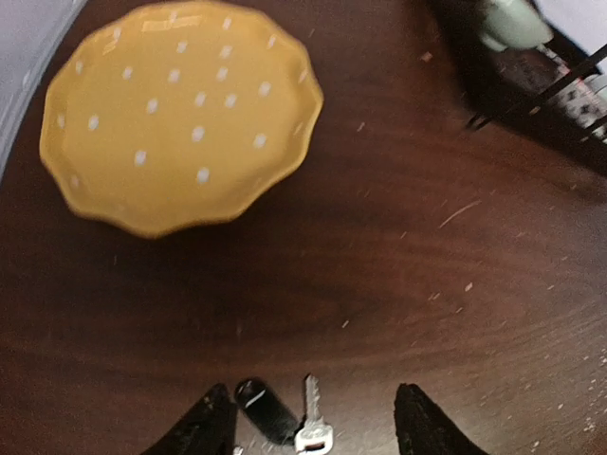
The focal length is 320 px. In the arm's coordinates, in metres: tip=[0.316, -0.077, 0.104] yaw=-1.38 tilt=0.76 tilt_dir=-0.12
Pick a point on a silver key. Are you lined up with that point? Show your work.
Silver key: at (315, 438)
Where the gripper would land if lowered straight down: (274, 366)
Error right in the picture ≈ 0.025 m
Error up in the picture ≈ -0.049 m
Picture right, in the arm's axes = (cos(yaw), sin(yaw)) = (cos(-1.38), sin(-1.38)) = (0.190, -0.982)
Picture up, in the arm's axes = (-sin(yaw), cos(yaw)) = (0.982, 0.190)
Move = error right * picture right + error up * picture up = 0.025 * (0.190, -0.982) + (-0.049) * (0.982, 0.190) = (-0.043, -0.034) m
Goal = tip + move = (0.316, -0.077) + (-0.043, -0.034) = (0.273, -0.111) m
Length of the move = sqrt((-0.043)^2 + (-0.034)^2) = 0.055 m
Lined up (within 0.02 m)? 0.055 >= 0.02, so no
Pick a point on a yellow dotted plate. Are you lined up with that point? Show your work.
Yellow dotted plate: at (182, 109)
Where the gripper would land if lowered straight down: (274, 366)
Error right in the picture ≈ -0.071 m
Error up in the picture ≈ 0.163 m
Picture right, in the arm's axes = (cos(yaw), sin(yaw)) = (cos(-1.38), sin(-1.38)) = (0.190, -0.982)
Picture up, in the arm's axes = (-sin(yaw), cos(yaw)) = (0.982, 0.190)
Move = error right * picture right + error up * picture up = -0.071 * (0.190, -0.982) + 0.163 * (0.982, 0.190) = (0.147, 0.101) m
Goal = tip + move = (0.316, -0.077) + (0.147, 0.101) = (0.463, 0.024) m
Length of the move = sqrt(0.147^2 + 0.101^2) = 0.178 m
Lined up (within 0.02 m)? 0.178 >= 0.02, so no
